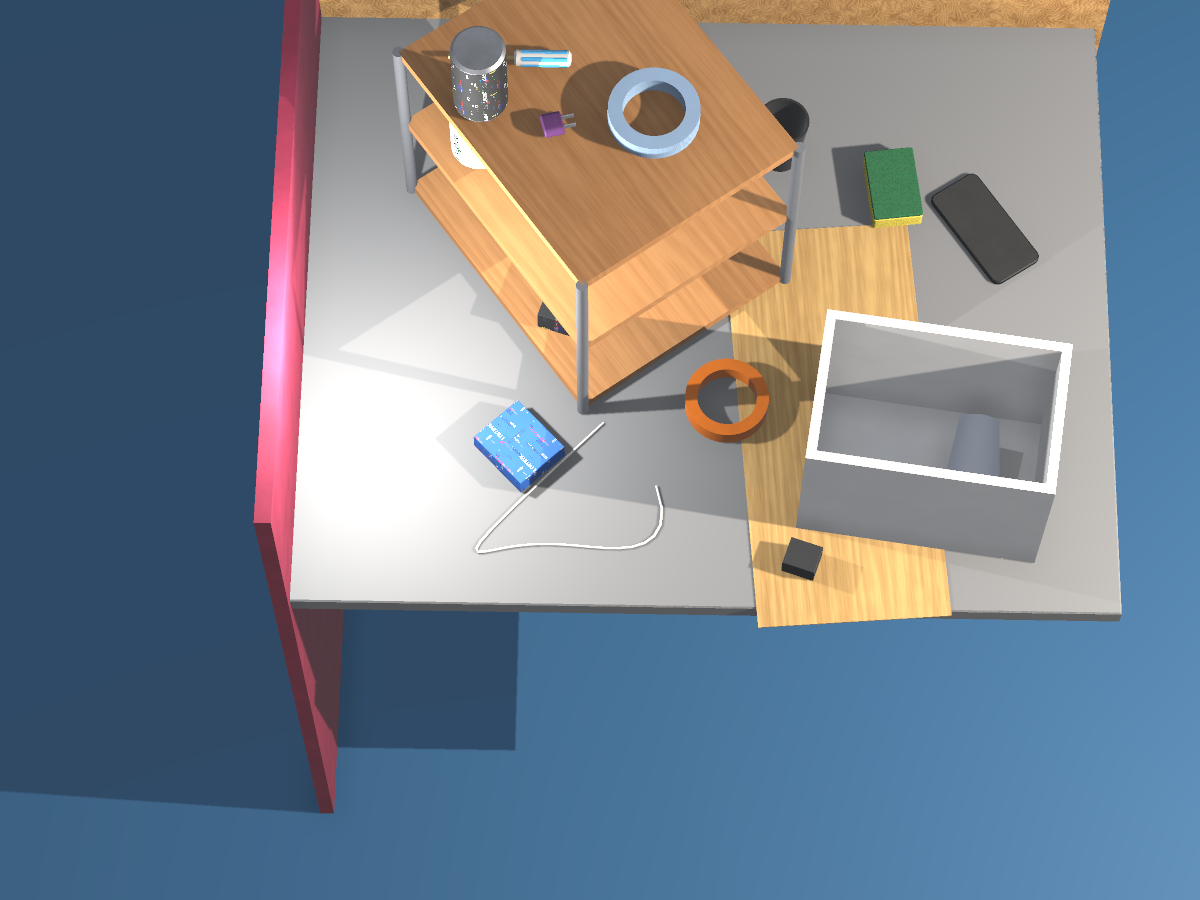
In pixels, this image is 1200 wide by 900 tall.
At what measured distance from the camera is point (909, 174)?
4630 mm

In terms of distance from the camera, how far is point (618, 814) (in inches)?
204.05

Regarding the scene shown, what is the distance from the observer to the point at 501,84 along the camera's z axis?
423.0cm

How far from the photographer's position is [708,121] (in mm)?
4291

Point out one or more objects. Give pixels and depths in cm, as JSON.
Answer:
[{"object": "block", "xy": [802, 558], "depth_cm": 441.8}, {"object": "phone", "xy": [984, 229], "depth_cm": 462.5}]

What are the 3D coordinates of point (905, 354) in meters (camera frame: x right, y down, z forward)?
(0.376, -0.118, 4.396)

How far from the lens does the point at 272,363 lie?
13.945 feet

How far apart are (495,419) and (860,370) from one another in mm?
462

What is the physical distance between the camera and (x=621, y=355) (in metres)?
4.544

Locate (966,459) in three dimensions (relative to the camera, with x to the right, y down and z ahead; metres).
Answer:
(0.454, 0.012, 4.425)

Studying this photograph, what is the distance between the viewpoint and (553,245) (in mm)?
4224

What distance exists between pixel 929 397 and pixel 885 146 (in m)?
0.382

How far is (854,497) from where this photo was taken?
4.348 metres

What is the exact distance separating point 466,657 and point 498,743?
14.3 cm

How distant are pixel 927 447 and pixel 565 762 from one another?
3.163 feet

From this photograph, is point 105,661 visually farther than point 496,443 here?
Yes

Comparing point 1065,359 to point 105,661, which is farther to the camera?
point 105,661

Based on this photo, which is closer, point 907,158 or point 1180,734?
point 907,158
